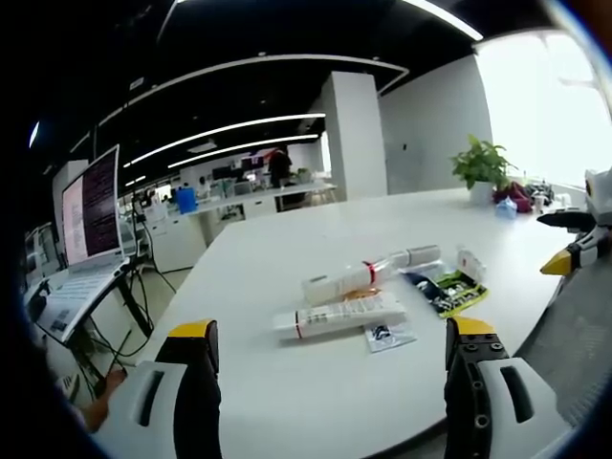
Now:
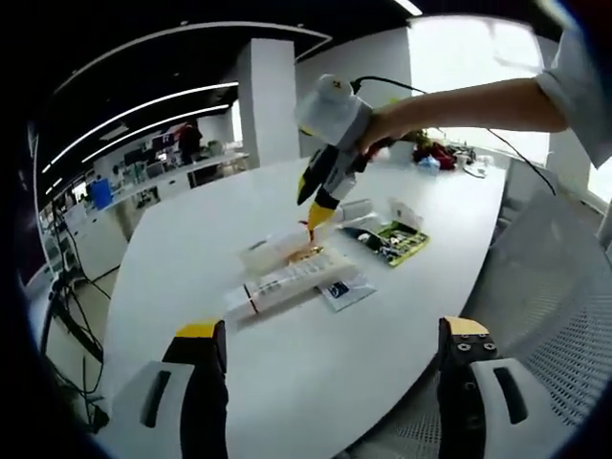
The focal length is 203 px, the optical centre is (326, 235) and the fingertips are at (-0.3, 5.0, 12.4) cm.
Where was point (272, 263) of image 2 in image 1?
[328, 297]
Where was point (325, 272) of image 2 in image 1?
[373, 314]
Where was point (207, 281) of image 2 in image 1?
[267, 301]
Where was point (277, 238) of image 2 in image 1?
[339, 275]
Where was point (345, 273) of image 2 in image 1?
[392, 319]
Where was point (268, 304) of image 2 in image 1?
[312, 332]
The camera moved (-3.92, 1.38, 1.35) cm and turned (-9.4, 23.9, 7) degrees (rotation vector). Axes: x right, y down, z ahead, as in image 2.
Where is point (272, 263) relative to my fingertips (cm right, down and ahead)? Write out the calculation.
In image 1: (328, 297)
Lens distortion: too large to triangulate
Estimated depth ≈ 30.7 cm
Right of the camera ≈ -8.5 cm
Down from the camera ≈ 4.3 cm
Offset = (right, down, depth) − fingertips = (-8.5, 4.3, 30.7) − (-0.3, 5.0, 12.4) = (-8.2, -0.7, 18.3) cm
Between the fingers? no
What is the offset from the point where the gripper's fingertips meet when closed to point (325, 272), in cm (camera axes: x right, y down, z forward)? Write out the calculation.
In image 1: (373, 314)
Lens distortion: too large to triangulate
Estimated depth ≈ 26.7 cm
Right of the camera = (x − centre x) × depth / focal length = (325 − 326) × 26.7 / 203 = -0.1 cm
Down from the camera = (y − centre y) × depth / focal length = (272 − 235) × 26.7 / 203 = 4.9 cm
Offset = (right, down, depth) − fingertips = (-0.1, 4.9, 26.7) − (-0.3, 5.0, 12.4) = (0.2, -0.1, 14.3) cm
Between the fingers? no
